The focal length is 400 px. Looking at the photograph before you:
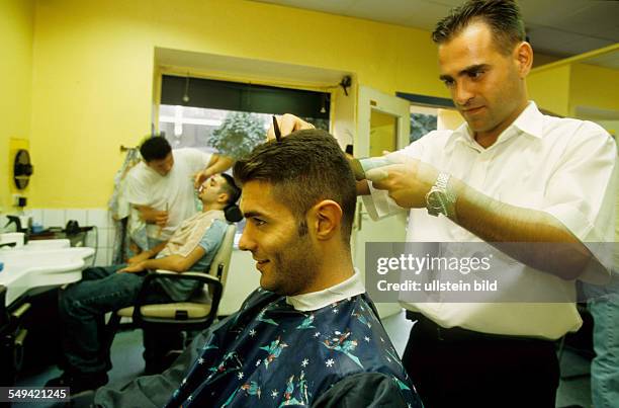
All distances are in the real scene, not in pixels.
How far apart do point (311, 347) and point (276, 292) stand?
0.57 ft

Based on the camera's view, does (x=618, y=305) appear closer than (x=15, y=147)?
Yes

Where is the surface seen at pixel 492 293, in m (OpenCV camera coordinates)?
(0.47, 0.23, 1.02)

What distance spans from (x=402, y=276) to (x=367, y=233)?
2.49 m

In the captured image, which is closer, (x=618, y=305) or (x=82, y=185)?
(x=618, y=305)

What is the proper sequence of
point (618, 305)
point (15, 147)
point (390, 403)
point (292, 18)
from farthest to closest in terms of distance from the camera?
point (292, 18) → point (15, 147) → point (618, 305) → point (390, 403)

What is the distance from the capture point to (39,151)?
3184 millimetres

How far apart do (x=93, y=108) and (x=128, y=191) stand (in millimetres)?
757

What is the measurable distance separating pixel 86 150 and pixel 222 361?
2.83m

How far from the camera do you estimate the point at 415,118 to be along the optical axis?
15.9 ft

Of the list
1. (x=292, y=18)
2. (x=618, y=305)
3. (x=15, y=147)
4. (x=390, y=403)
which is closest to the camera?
(x=390, y=403)

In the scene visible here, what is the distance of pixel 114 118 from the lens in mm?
3299

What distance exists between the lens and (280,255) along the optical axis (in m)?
0.98

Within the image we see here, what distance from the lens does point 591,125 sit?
953 mm

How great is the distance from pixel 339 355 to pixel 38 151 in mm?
3301

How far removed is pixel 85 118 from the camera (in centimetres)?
325

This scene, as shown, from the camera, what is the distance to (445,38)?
3.53ft

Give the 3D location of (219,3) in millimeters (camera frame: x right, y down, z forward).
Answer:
(-783, -1751, 3506)

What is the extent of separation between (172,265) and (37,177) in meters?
1.66

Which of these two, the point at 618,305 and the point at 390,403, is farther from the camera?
the point at 618,305

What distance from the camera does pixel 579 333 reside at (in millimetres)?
3199

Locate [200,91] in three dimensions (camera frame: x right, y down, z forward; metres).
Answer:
(-1.08, -1.11, 3.97)

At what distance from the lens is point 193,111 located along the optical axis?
3943mm
